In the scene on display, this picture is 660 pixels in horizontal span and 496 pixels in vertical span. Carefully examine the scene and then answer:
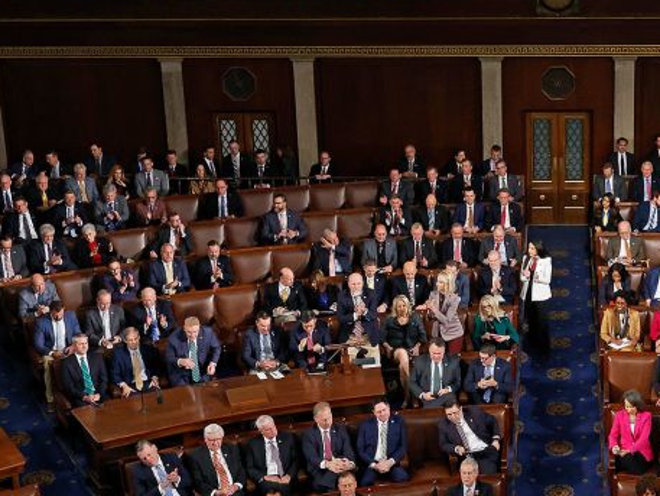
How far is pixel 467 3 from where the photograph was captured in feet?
55.4

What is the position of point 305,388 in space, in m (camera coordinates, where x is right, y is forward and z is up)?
(-0.18, 10.64, -1.15)

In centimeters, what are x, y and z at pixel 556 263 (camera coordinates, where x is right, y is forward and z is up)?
(278, 1542, -20)

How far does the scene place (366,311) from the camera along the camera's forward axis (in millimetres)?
12187

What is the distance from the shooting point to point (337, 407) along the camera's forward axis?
423 inches

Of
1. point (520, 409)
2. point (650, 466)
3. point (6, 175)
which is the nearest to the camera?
point (650, 466)

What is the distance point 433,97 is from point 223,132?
9.86 feet

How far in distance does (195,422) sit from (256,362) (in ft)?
4.96

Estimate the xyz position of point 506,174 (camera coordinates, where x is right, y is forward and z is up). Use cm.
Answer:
(222, 1594, 93)

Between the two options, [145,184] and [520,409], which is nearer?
[520,409]

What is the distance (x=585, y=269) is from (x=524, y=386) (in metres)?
3.45

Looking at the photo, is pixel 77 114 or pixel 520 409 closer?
pixel 520 409

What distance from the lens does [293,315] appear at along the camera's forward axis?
12.0m

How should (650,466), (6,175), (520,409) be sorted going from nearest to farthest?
(650,466), (520,409), (6,175)

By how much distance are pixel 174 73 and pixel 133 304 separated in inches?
244

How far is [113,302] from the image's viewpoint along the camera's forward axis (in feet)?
40.9

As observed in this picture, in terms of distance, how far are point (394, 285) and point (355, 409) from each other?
6.08 ft

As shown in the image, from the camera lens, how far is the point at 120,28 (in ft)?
58.5

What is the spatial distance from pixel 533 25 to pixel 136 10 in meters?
5.35

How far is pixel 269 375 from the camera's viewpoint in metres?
11.1

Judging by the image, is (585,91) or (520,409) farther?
(585,91)

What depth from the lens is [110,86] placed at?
18248 mm

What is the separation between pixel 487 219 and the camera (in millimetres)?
14779
